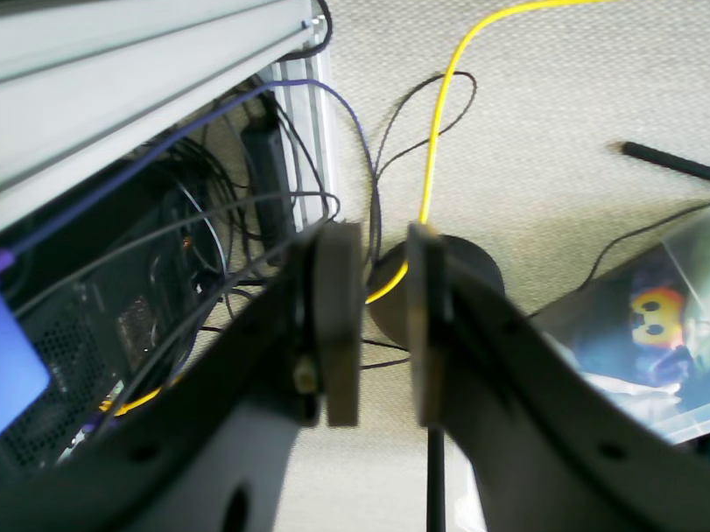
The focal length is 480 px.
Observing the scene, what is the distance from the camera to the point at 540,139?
1.980 feet

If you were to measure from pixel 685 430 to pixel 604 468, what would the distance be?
51.5 centimetres

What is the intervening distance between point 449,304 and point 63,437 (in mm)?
507

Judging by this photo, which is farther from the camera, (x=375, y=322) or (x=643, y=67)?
(x=375, y=322)

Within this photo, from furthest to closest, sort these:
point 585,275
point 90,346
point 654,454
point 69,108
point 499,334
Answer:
point 585,275 → point 90,346 → point 69,108 → point 499,334 → point 654,454

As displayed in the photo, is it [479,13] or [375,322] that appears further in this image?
[375,322]

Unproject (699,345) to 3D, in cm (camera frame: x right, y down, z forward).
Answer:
(39.2, 9.0, 51.9)

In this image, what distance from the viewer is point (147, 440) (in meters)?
0.061

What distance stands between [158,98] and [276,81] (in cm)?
33.1

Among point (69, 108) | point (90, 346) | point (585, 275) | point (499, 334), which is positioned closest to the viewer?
point (499, 334)

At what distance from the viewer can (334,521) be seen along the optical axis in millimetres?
1147

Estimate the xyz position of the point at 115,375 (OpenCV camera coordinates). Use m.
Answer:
(-0.265, 0.123, 0.544)

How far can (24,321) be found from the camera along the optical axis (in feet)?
1.340

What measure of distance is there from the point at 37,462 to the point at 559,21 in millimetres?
687

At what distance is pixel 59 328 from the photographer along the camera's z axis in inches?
17.68

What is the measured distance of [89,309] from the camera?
488 millimetres

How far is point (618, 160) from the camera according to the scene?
605mm

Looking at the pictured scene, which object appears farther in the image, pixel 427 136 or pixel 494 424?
pixel 427 136

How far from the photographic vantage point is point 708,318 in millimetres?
530

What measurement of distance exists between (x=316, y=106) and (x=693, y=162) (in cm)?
48.3

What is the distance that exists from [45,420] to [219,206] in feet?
1.153

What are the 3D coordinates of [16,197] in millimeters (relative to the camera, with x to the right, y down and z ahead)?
(-117, -24, 173)

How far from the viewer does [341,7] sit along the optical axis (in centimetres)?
55.5
